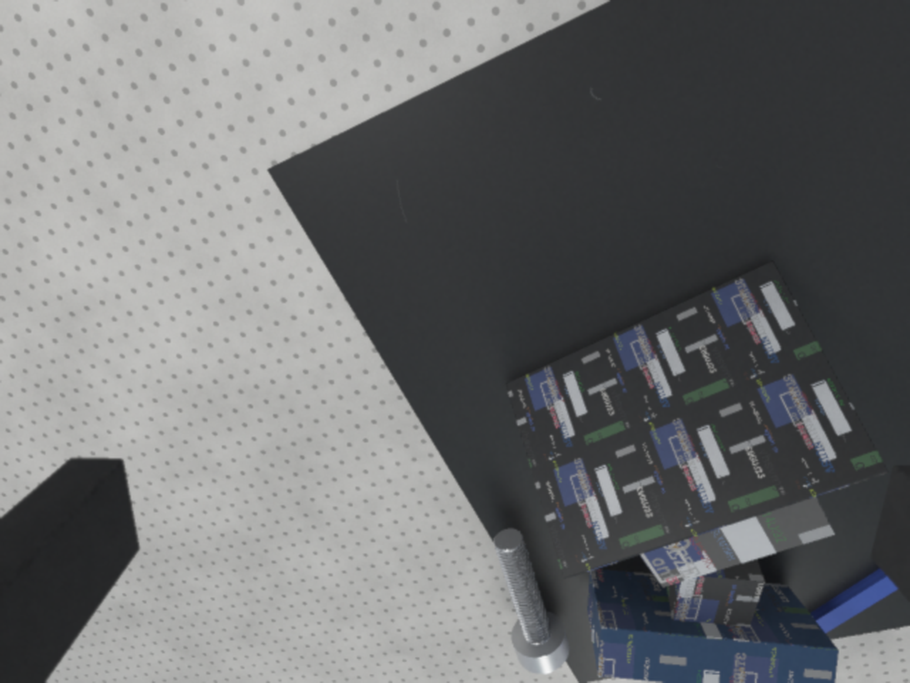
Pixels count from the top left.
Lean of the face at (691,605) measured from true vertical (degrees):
90°
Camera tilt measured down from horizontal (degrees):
58°
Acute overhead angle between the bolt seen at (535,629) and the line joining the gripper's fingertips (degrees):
75°
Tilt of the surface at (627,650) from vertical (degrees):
66°
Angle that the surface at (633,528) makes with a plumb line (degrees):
37°
